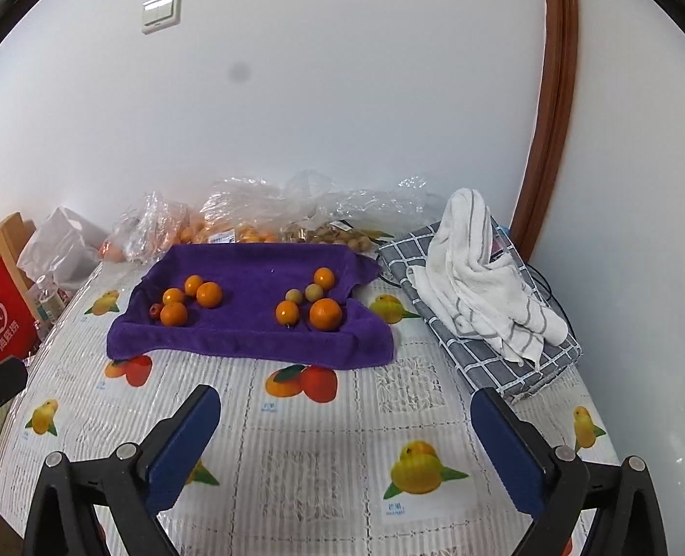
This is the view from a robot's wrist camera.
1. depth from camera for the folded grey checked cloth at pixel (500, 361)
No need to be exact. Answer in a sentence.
The folded grey checked cloth at pixel (500, 361) appears at a camera distance of 33 cm.
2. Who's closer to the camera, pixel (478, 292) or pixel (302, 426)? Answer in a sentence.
Between pixel (478, 292) and pixel (302, 426), the lens is nearest to pixel (302, 426).
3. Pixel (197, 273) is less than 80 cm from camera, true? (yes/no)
yes
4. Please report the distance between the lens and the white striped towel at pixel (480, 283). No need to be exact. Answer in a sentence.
In this image, the depth of the white striped towel at pixel (480, 283) is roughly 36 cm.
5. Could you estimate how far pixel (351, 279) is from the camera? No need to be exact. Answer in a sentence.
From the viewpoint of this photo, pixel (351, 279) is 43 cm away.
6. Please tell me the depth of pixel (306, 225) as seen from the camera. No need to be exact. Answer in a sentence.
From the viewpoint of this photo, pixel (306, 225) is 53 cm away.
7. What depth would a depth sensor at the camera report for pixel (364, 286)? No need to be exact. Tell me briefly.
In camera coordinates, pixel (364, 286) has a depth of 48 cm.
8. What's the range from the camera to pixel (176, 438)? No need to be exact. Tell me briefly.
The camera sees pixel (176, 438) at a depth of 7 cm.
